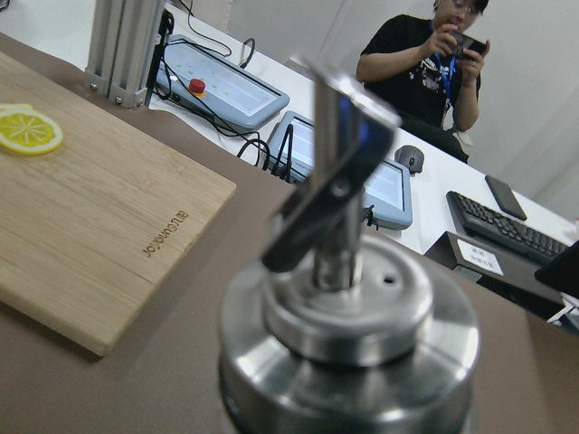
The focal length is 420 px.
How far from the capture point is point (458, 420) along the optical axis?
0.141 meters

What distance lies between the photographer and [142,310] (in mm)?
331

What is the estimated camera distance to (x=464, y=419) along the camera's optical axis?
0.482 ft

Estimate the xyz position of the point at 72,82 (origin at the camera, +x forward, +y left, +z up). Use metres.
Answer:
(0.498, 0.259, 0.159)

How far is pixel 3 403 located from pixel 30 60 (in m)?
0.412

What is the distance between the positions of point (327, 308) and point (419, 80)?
1.716 meters

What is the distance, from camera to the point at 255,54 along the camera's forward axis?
1.123m

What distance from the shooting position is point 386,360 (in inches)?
5.54

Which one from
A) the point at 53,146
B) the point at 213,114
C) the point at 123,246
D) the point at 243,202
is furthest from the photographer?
the point at 213,114

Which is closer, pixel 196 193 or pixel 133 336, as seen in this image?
pixel 133 336

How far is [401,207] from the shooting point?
78.2 cm

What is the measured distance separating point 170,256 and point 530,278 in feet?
2.079

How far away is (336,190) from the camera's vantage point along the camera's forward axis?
14.3 centimetres

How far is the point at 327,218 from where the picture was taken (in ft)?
0.483

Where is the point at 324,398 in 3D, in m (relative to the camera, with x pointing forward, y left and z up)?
(0.133, -0.011, -0.058)

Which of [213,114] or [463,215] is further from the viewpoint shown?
[463,215]

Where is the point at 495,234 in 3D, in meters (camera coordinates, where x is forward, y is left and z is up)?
(0.874, -0.428, -0.040)

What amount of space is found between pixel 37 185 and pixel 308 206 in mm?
306

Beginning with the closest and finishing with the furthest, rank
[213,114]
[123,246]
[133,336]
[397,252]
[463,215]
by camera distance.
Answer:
[397,252], [133,336], [123,246], [213,114], [463,215]

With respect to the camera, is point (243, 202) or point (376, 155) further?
point (243, 202)

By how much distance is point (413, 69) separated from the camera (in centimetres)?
168.6

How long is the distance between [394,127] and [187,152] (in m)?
0.398

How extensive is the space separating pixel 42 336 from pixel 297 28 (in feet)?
7.471
